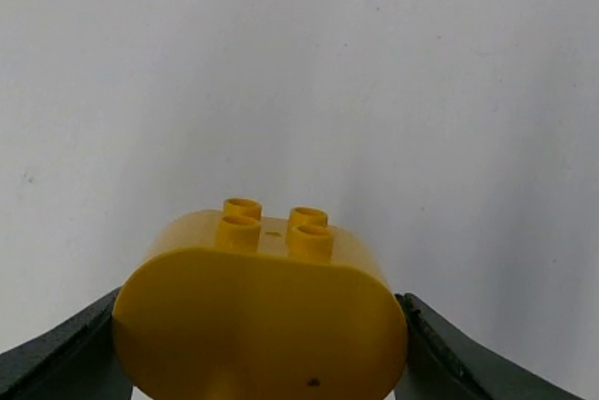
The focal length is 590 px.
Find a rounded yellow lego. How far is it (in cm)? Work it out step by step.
Position in the image: (252, 316)
Edge pixels: (120, 294), (404, 325)
Size in the image = √((404 − 120)² + (325 − 294)²) = 286 px
True size ≈ 5.9 cm
Distance = focal length × true size / size in the image = 590 × 5.9 / 286 = 12.2 cm
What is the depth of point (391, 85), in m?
0.34
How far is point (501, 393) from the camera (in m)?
0.09
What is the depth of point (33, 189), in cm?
36.9
